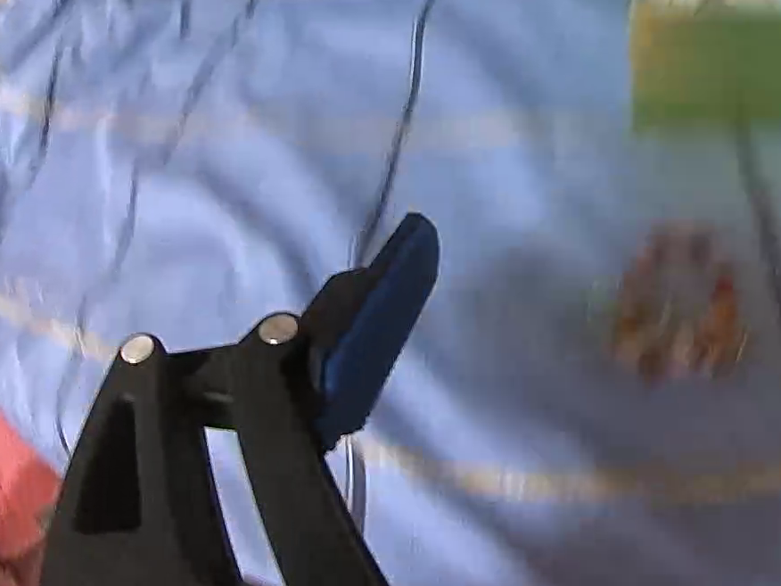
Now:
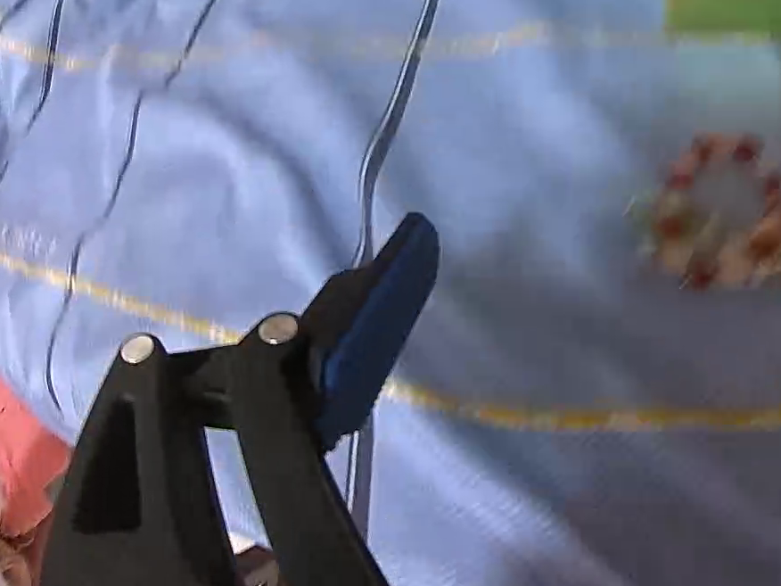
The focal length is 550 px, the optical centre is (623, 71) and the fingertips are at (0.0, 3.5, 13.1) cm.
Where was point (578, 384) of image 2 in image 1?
[545, 457]
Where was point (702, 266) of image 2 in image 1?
[654, 359]
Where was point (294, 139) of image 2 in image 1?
[288, 223]
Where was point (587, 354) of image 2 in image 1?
[553, 432]
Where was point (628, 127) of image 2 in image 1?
[593, 223]
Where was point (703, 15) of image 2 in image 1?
[668, 110]
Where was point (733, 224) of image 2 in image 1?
[685, 314]
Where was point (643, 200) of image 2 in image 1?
[602, 295]
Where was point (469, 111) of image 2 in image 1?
[448, 205]
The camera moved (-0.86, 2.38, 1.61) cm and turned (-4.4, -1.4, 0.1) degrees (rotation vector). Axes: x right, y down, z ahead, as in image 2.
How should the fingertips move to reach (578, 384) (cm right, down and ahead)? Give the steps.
Match in image 1: (545, 457)
Lens distortion: too large to triangulate
Depth ≈ 13.6 cm
Right of the camera ≈ -1.3 cm
Down from the camera ≈ 8.8 cm
From the fingertips = (right, down, depth) - fingertips = (-1.3, 8.8, 13.6) - (0.0, 3.5, 13.1) = (-1.3, 5.3, 0.5) cm
If I closed now, would that point be between the fingertips? no
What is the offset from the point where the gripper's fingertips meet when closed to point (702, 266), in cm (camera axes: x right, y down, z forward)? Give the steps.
Match in image 1: (654, 359)
Lens distortion: too large to triangulate
Depth ≈ 14.9 cm
Right of the camera ≈ 2.3 cm
Down from the camera ≈ 5.6 cm
From the fingertips = (right, down, depth) - fingertips = (2.3, 5.6, 14.9) - (0.0, 3.5, 13.1) = (2.3, 2.1, 1.8) cm
If I closed now, would that point be between the fingertips? no
